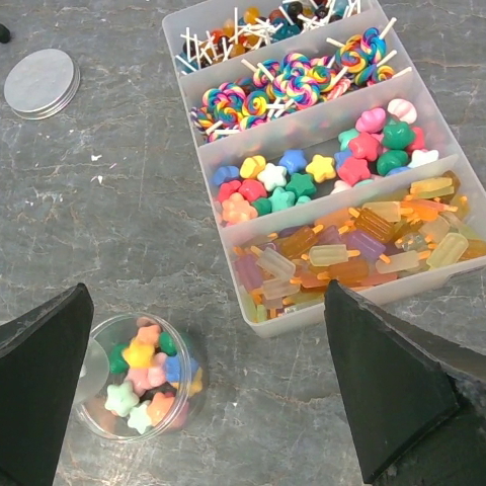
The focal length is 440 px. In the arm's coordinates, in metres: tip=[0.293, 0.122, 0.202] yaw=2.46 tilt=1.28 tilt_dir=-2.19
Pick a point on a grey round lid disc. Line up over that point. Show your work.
Grey round lid disc: pixel (42, 76)
Where the gripper would land: (264, 362)
Gap right in the picture ≈ -0.220 m
Gap up in the picture ≈ 0.299 m
Picture right, in the arm's axes = (cos(yaw), sin(yaw)) = (cos(2.46), sin(2.46)) = (-0.777, 0.630)
Picture up, in the arm's axes = (-sin(yaw), cos(yaw)) = (-0.630, -0.777)
Move = gap right · picture right + gap up · picture up = -0.220 · (-0.777, 0.630) + 0.299 · (-0.630, -0.777) = (-0.017, -0.371) m
New position = tip + move = (0.293, 0.122) + (-0.017, -0.371) = (0.276, -0.249) m
Length of the move = √((-0.017)² + (-0.371)²) = 0.371 m
Lined up already (within 0.02 m)? 0.371 ≥ 0.02, so no
